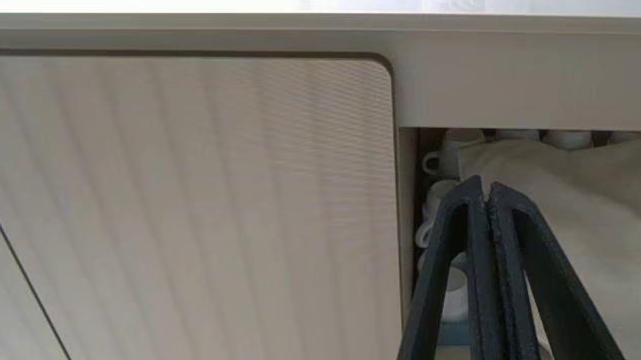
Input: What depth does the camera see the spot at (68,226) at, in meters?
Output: 0.712 m
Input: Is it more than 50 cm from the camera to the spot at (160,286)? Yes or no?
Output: yes
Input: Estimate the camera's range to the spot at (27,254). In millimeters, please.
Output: 748 mm
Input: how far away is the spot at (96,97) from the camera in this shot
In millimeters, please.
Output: 615 mm
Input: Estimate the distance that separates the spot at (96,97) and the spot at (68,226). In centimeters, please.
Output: 16.5 cm
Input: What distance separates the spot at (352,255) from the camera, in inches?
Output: 26.3 in
